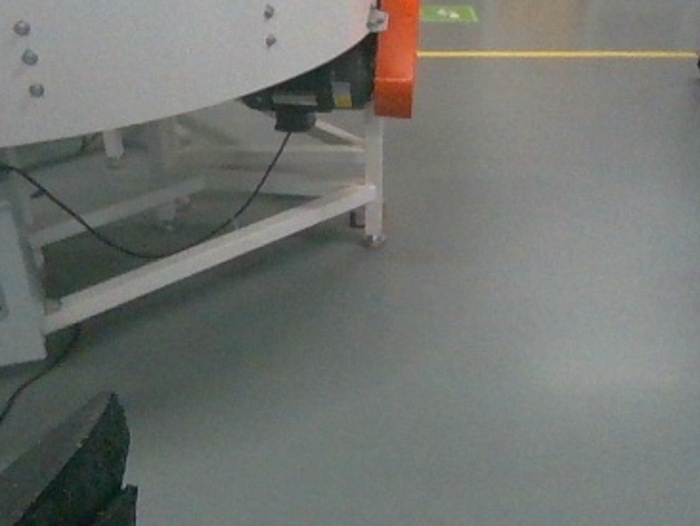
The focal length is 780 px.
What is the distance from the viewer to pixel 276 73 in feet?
4.392

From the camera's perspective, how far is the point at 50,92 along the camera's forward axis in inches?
44.36

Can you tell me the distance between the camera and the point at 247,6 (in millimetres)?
1239

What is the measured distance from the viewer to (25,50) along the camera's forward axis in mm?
1083

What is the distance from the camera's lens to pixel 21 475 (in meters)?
0.082

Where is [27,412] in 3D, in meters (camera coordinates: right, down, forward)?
(-0.637, 0.295, 1.570)

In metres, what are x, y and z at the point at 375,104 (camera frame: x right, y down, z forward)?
(0.056, -0.344, 1.656)

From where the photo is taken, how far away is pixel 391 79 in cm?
161.9

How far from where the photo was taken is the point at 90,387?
5.330ft

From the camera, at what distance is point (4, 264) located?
1.316 meters

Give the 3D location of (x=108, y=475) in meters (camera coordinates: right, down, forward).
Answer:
(-0.030, 0.027, 0.100)

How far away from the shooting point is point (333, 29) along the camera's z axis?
1.436 meters
